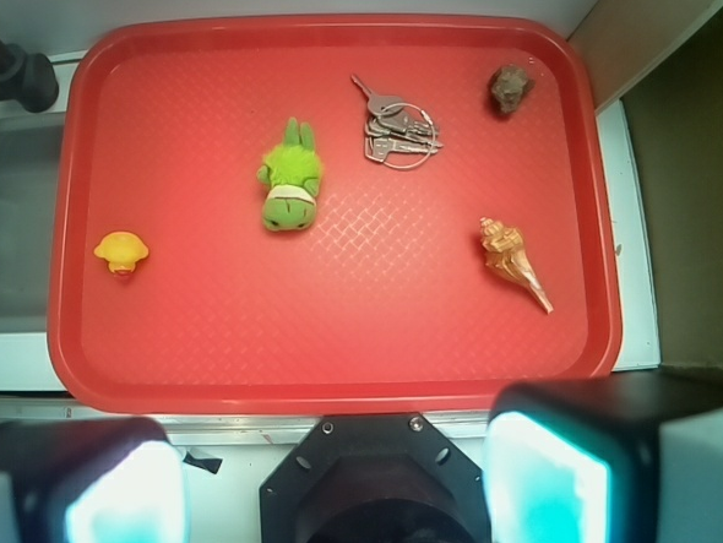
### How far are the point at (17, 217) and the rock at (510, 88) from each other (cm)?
Roughly 40.4 centimeters in a straight line.

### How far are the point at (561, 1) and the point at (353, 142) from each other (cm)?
Roughly 20.2 centimeters in a straight line.

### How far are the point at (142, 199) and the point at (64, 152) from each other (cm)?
Roughly 7.1 centimeters in a straight line.

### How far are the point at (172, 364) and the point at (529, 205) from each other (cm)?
Roughly 29.6 centimeters in a straight line.

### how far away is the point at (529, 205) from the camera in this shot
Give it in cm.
Estimated at 31.8 centimeters.

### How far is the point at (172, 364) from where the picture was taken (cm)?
About 28.5 centimeters from the camera.

